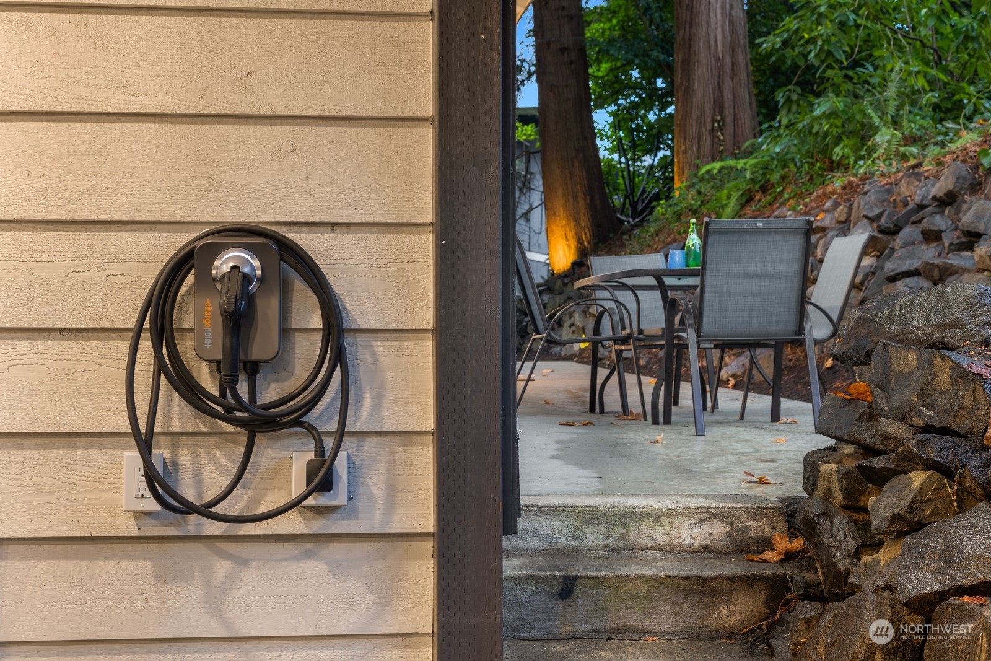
The electrical outlet box at (x=139, y=482) and the concrete step at (x=635, y=595): which of them is farther from the lens? The concrete step
For my lab report, what is the width of the ev charging station at (x=237, y=358)? Roughly 1.6 feet
Does a 2 feet opening suffice to grasp the coiled black charging cable at (x=229, y=383) across its width? Yes or no? Yes
Check the length of the electrical outlet box at (x=139, y=482). Roughly 0.4 feet
Can you estimate how far the ev charging station at (x=237, y=358) is from the coiled black charging cable at (x=229, y=383)? Roughly 0.2 feet
